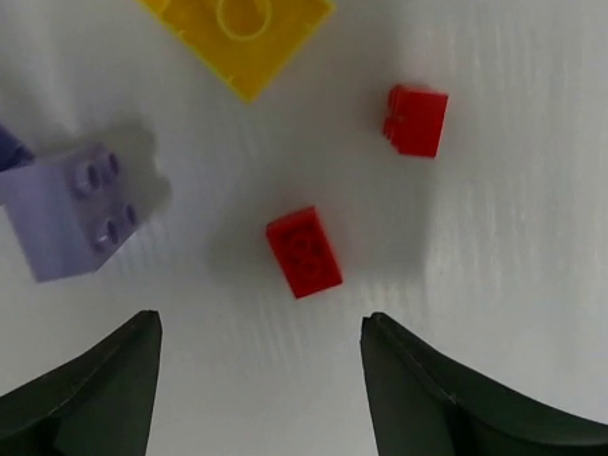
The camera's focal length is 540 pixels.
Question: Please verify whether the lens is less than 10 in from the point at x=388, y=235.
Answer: yes

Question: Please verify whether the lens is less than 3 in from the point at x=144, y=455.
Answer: no

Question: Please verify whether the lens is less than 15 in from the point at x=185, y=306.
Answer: yes

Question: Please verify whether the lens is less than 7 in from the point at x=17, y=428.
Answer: yes

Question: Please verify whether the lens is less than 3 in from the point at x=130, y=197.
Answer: no

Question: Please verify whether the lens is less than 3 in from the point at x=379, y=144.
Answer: no

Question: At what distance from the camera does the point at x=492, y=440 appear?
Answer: 2.6 in

